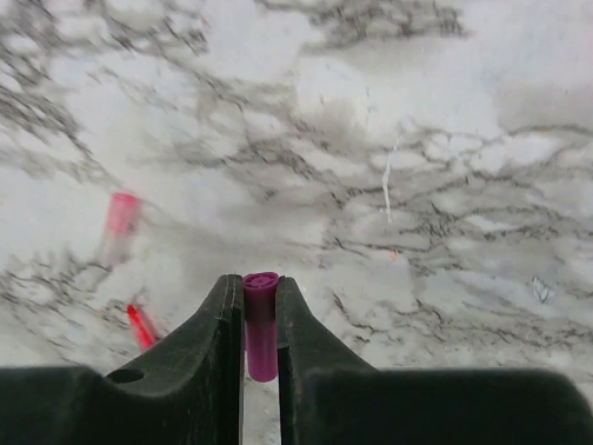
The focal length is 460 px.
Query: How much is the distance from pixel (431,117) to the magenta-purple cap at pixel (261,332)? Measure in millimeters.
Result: Just about 126 mm.
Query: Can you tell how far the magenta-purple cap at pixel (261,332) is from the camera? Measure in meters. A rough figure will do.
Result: It's 0.15 m away.
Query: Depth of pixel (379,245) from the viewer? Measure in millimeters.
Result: I'd say 223 mm.
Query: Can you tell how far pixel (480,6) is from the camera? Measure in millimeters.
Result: Depth: 200 mm.
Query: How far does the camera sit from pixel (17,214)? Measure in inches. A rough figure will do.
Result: About 11 in.
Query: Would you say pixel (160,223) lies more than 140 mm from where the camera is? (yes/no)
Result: yes
